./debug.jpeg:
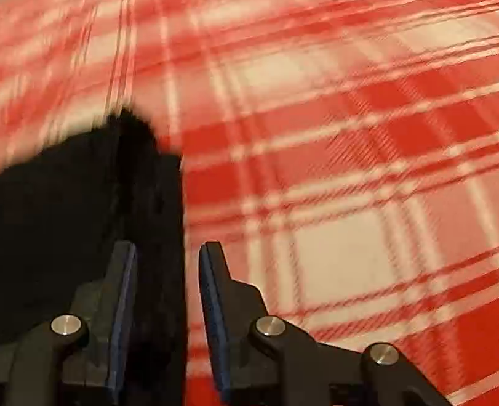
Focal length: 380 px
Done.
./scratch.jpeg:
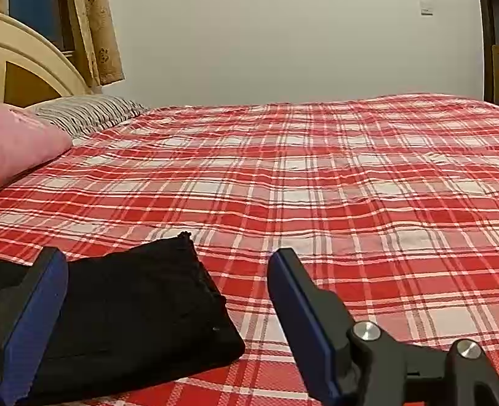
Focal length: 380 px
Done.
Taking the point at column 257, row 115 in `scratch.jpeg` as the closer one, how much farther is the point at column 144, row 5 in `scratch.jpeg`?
It's 0.708 m farther away.
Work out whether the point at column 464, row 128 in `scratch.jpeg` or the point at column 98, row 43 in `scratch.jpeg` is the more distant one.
My answer is the point at column 98, row 43 in `scratch.jpeg`.
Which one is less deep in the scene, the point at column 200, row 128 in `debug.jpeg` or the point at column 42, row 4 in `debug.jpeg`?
The point at column 200, row 128 in `debug.jpeg` is nearer.
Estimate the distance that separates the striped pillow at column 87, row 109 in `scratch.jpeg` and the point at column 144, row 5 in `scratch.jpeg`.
My estimate is 1.225 m.
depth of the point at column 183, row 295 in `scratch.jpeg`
0.354 m or so.
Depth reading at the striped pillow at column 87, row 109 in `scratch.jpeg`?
Close to 1.219 m.
